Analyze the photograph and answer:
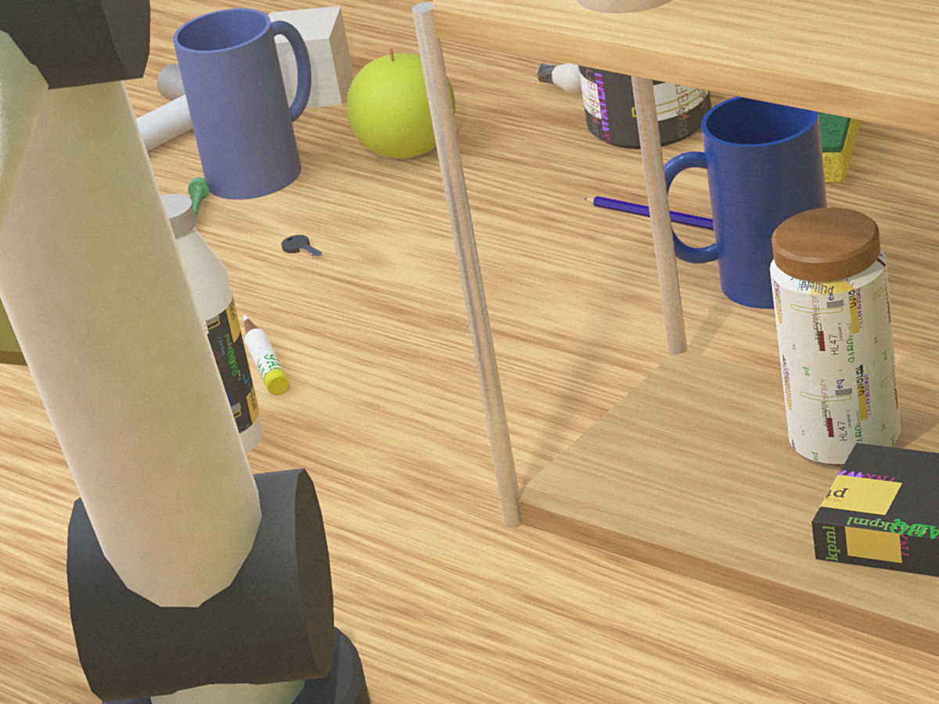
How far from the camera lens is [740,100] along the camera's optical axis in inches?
66.83

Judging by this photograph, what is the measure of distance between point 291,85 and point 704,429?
0.582 m

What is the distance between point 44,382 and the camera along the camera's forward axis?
47.95 inches

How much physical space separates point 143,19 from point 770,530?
525 mm

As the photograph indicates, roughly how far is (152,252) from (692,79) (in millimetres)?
283

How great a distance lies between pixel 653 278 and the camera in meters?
1.753

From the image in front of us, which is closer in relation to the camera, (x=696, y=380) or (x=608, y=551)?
(x=608, y=551)

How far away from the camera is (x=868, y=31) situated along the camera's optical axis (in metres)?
1.285

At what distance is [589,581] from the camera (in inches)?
58.71

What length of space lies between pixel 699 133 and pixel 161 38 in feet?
1.625

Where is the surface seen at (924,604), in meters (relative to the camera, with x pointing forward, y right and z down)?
(1.405, 0.231, 0.128)

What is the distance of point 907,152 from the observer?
1.841 meters

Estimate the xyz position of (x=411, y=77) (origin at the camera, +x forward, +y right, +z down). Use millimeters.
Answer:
(1905, -40, -189)

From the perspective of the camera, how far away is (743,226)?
167.4 centimetres

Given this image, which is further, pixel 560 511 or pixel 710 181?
pixel 710 181

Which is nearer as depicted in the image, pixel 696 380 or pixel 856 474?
pixel 856 474

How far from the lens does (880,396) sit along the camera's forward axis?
1495 mm
